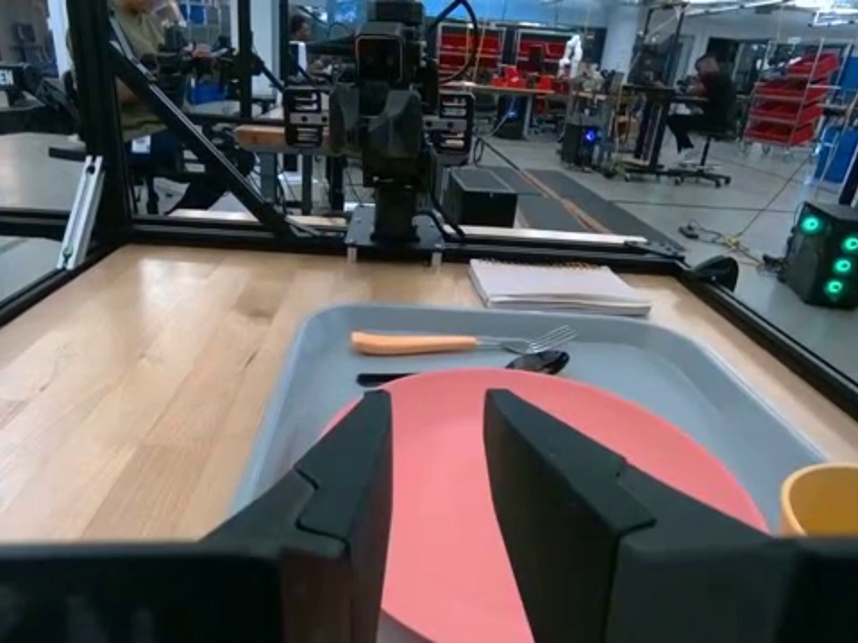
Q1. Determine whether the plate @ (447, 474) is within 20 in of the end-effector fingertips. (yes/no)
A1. Yes

